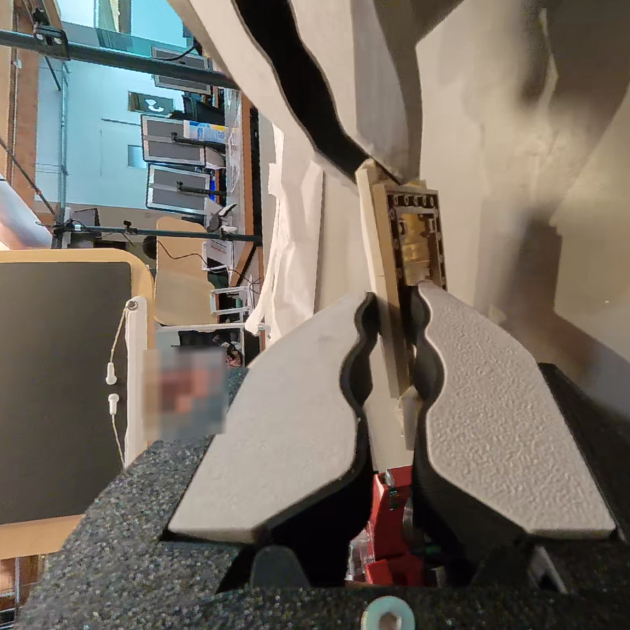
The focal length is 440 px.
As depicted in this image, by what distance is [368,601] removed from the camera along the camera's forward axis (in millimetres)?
51

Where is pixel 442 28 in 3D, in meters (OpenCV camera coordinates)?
(0.057, -0.125, 0.189)

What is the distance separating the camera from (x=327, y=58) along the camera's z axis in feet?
0.360

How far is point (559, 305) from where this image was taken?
122mm

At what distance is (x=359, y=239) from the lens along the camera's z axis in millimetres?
289

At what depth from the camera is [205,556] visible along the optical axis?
0.207 feet

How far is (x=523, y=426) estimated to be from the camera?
7.4 centimetres

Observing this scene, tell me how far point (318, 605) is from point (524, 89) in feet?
0.510

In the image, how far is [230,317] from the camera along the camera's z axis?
7.903 ft

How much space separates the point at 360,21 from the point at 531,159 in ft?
0.234

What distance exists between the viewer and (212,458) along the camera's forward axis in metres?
0.078

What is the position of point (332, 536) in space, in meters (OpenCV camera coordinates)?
(0.003, 0.037, 0.072)

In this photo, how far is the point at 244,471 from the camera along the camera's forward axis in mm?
74

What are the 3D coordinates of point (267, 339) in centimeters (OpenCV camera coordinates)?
(-5.2, 3.0, 55.4)
